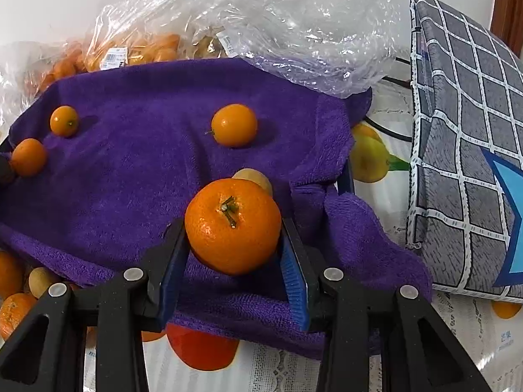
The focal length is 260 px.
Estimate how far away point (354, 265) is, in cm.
9.3
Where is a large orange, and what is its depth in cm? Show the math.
Position in the image: (231, 219)
Edge pixels: (196, 195), (269, 257)
Apparent span = sqrt((269 - 196)^2 + (257 - 195)^2) = 96 px
Real span ≈ 4.1 cm
Distance from the camera = focal length * real span / apparent span = 260 * 4.1 / 96 = 11.1 cm
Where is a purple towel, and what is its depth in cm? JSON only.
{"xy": [107, 192], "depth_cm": 18.0}
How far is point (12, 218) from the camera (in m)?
0.169
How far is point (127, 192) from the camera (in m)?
0.178
